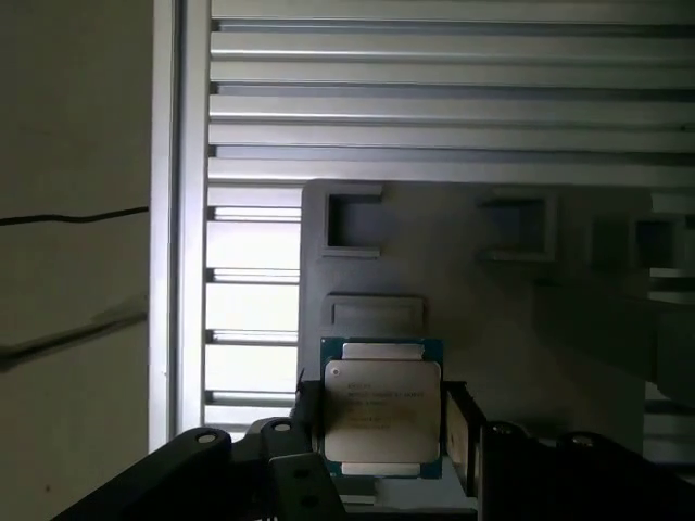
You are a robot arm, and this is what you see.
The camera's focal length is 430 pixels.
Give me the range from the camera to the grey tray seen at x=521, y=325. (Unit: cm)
26.6 cm from the camera.
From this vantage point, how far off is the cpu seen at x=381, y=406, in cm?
Roughly 15.4 cm.
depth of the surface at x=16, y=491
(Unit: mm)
About 1149 mm from the camera.
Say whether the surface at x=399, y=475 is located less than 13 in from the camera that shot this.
yep
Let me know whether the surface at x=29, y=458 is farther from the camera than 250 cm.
nope
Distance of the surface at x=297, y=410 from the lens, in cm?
I'd estimate 13.3 cm.
